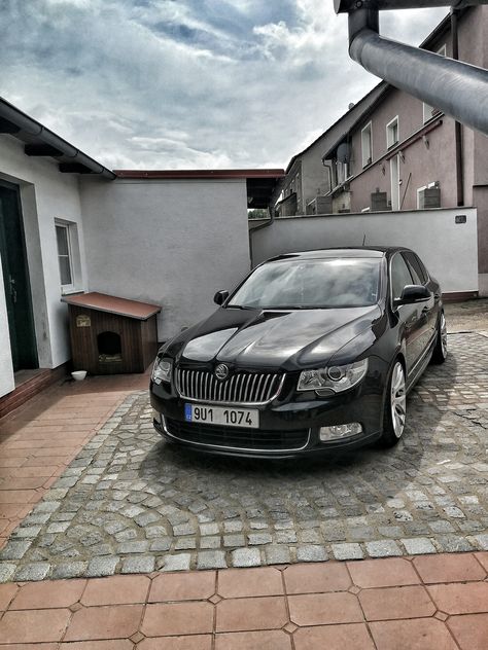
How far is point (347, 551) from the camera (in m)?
2.548
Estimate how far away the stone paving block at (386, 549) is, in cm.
255.3
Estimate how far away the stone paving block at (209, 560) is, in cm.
253.9
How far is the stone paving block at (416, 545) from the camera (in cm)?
255.7
